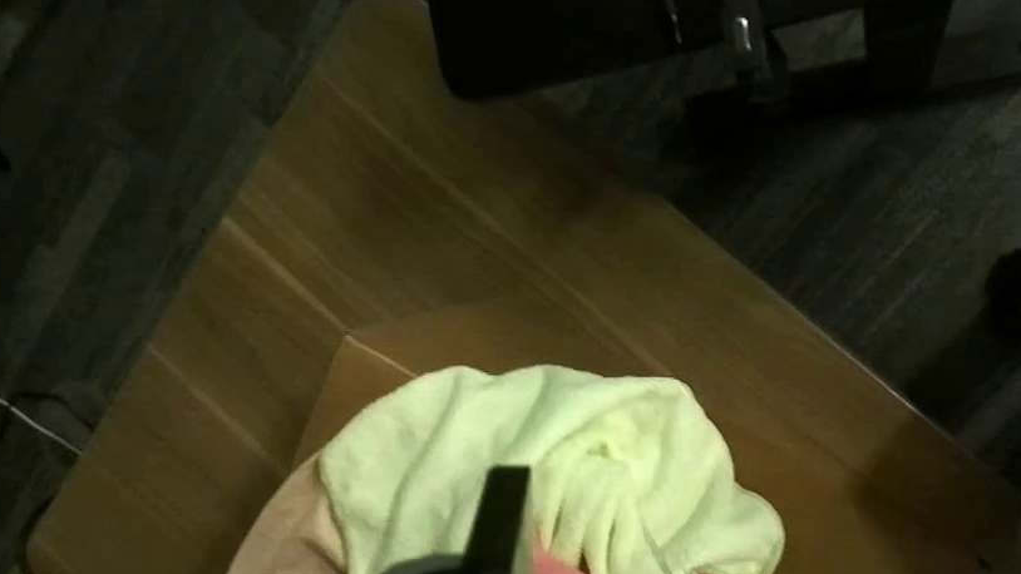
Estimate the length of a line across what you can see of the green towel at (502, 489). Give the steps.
Actual span: about 25.6 cm
Endpoints: (326, 487), (751, 492)
Apparent span = sqrt((751 - 326)^2 + (492 - 487)^2) = 425 px
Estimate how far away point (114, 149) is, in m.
1.853
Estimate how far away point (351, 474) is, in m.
0.556
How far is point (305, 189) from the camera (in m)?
0.869
